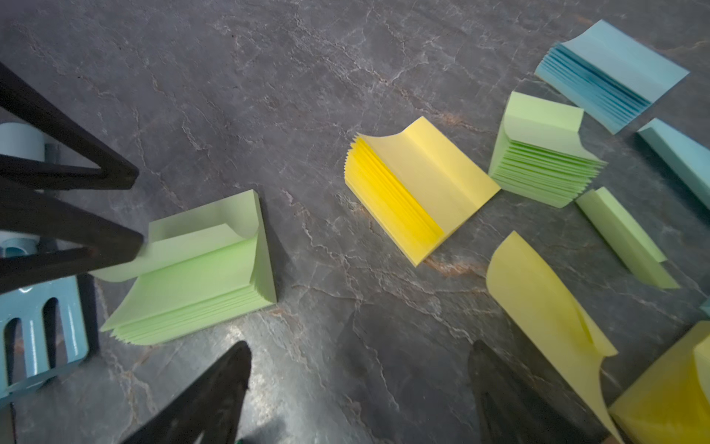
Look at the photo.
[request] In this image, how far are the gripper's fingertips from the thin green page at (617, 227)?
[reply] Distance is 18.9 centimeters.
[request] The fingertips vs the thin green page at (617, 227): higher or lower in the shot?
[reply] In the shot, the fingertips appear lower than the thin green page at (617, 227).
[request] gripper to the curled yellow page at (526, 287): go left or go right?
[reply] Right for the curled yellow page at (526, 287).
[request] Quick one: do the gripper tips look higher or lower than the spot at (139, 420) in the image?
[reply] The gripper tips are higher in the image.
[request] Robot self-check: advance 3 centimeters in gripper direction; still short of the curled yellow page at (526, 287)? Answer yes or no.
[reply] Yes
